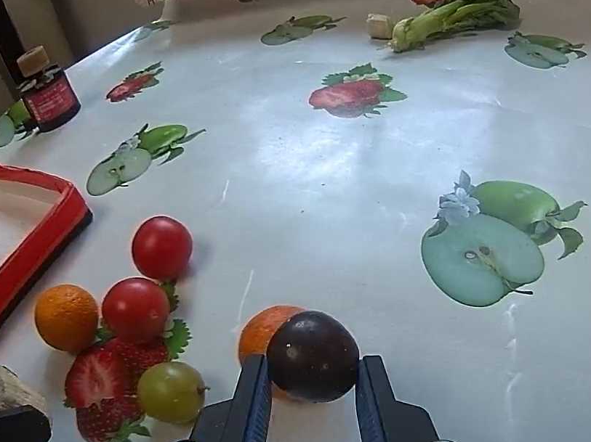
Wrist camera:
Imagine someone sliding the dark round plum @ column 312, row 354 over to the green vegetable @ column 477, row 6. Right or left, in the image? right
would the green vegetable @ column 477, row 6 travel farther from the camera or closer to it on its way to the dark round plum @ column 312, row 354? closer
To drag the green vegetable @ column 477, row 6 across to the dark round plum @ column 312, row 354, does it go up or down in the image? down
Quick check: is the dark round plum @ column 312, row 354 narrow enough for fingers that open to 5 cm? yes
